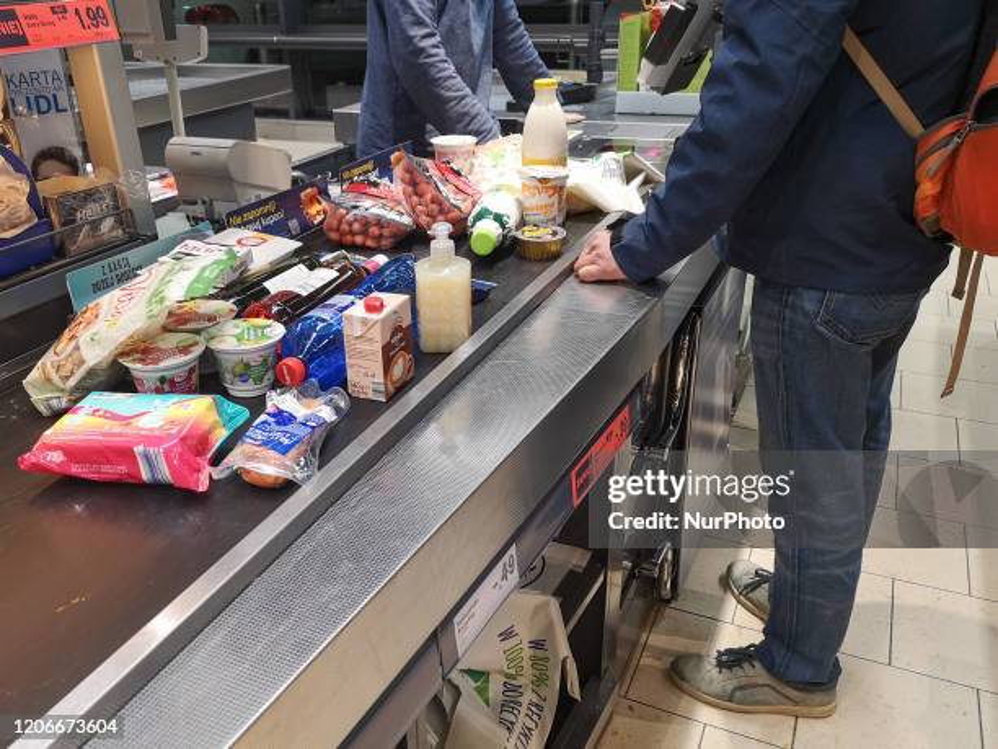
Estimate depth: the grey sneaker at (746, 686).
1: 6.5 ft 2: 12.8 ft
1: 6.5 ft
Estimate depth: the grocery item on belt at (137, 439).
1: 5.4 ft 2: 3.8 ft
2: 3.8 ft
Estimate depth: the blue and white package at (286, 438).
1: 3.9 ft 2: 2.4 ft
1: 3.9 ft
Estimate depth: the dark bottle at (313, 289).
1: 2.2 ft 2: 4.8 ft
2: 4.8 ft
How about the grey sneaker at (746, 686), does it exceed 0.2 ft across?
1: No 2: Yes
2: Yes
